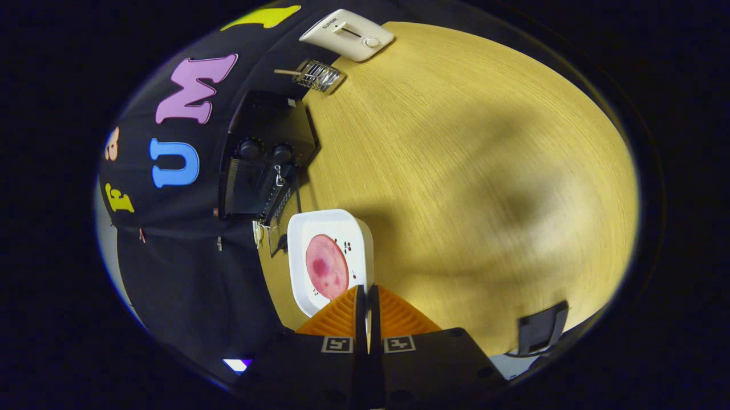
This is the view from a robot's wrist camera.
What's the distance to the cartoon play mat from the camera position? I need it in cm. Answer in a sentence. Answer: I can't tell, because I don't see any cartoon play mat.
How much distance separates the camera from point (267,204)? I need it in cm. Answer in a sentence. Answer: From the viewpoint of this photo, point (267,204) is 45.5cm away.
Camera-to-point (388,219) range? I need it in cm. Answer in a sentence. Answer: From where the picture was taken, point (388,219) is about 24.1cm away.
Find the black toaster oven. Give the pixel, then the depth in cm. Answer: (266,154), 28.4cm
